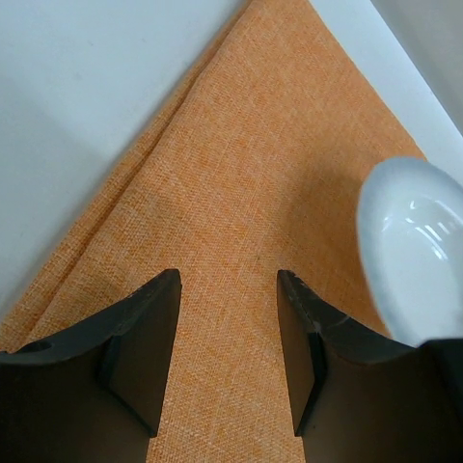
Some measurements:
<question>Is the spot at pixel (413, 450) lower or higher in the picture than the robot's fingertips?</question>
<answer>lower</answer>
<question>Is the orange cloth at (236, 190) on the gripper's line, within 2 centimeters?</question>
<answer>no</answer>
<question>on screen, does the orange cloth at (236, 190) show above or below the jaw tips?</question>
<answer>above</answer>
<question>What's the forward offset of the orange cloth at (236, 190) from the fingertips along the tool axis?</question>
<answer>90 millimeters</answer>
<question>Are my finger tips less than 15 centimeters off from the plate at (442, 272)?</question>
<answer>no</answer>
